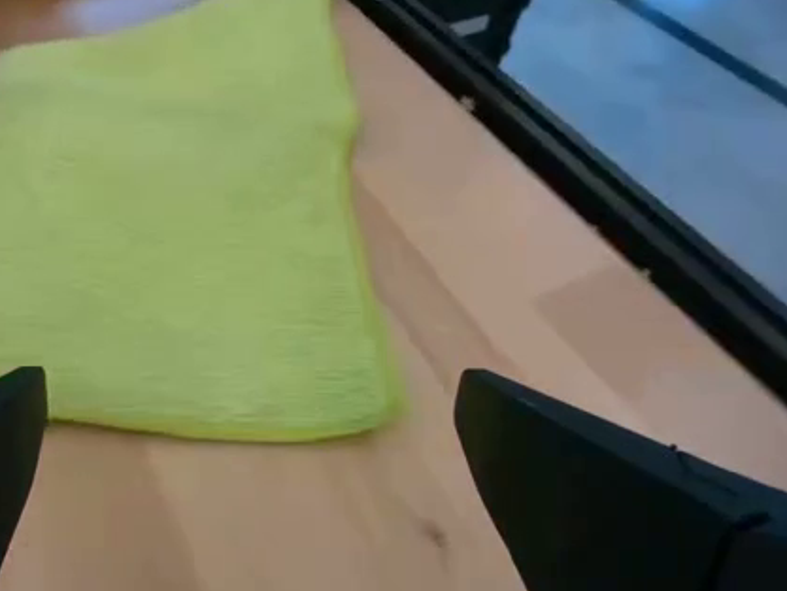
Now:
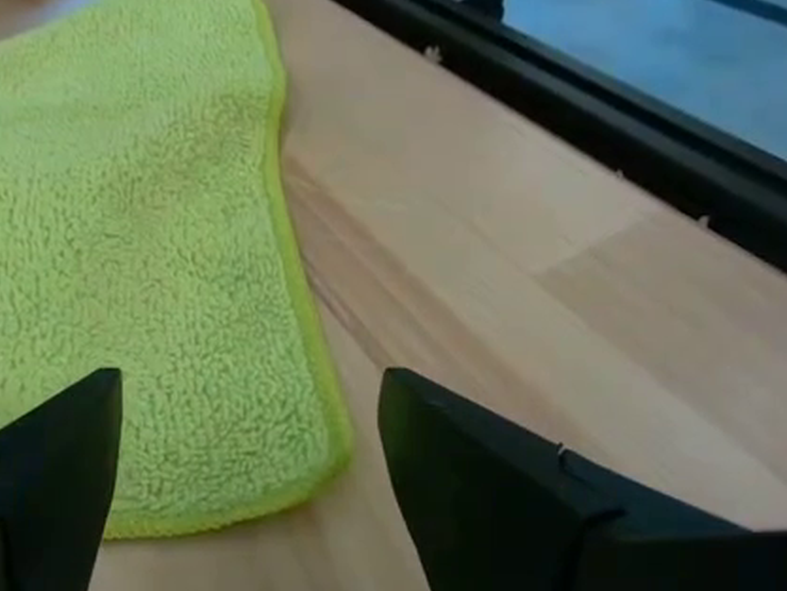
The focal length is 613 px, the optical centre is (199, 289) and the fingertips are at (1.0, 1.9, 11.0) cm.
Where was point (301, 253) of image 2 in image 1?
[366, 258]
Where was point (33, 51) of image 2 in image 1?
[148, 47]
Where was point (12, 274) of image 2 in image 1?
[157, 244]
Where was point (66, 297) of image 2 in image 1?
[198, 268]
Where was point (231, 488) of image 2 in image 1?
[319, 415]
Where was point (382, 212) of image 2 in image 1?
[424, 233]
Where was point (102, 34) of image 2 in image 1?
[206, 42]
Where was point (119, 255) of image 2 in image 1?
[236, 241]
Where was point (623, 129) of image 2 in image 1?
[604, 197]
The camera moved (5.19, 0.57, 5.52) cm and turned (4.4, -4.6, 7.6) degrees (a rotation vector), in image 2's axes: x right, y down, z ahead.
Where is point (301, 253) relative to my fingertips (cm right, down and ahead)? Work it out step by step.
Match in image 1: (366, 258)
Lens distortion: small
Without the rotation = (366, 258) rotated by (-4.4, 4.6, -7.6) degrees = (417, 279)
Parallax in x = 417 - 301 = 116 px
Pixels from centre = 417 - 199 = 218 px
Depth = (focal length * move right - pixels from centre * move ahead) / parallax = (613 * 5.19 - 218 * 5.52) / 116 = (3181.47 - 1203.36) / 116 = 1978.11 / 116 = 17.1 cm
Right of the camera = (x - centre x) * depth / focal length = (301 - 199) * 17.1 / 613 = 2.8 cm
Down from the camera = (y - centre y) * depth / focal length = (253 - 289) * 17.1 / 613 = -1.0 cm
Offset = (right, down, depth) - fingertips = (2.8, -1.0, 17.1) - (1.0, 1.9, 11.0) = (1.8, -2.9, 6.1) cm
Between the fingers? no
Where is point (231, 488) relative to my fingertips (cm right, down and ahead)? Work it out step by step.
Match in image 1: (319, 415)
Lens distortion: small
Without the rotation = (319, 415) rotated by (-4.4, 4.6, -7.6) degrees = (393, 447)
Parallax in x = 393 - 231 = 162 px
Pixels from centre = 393 - 199 = 194 px
Depth = (focal length * move right - pixels from centre * move ahead) / parallax = (613 * 5.19 - 194 * 5.52) / 162 = (3181.47 - 1070.88) / 162 = 2110.59 / 162 = 13.0 cm
Right of the camera = (x - centre x) * depth / focal length = (231 - 199) * 13.0 / 613 = 0.7 cm
Down from the camera = (y - centre y) * depth / focal length = (488 - 289) * 13.0 / 613 = 4.2 cm
Offset = (right, down, depth) - fingertips = (0.7, 4.2, 13.0) - (1.0, 1.9, 11.0) = (-0.3, 2.3, 2.0) cm
Between the fingers? no
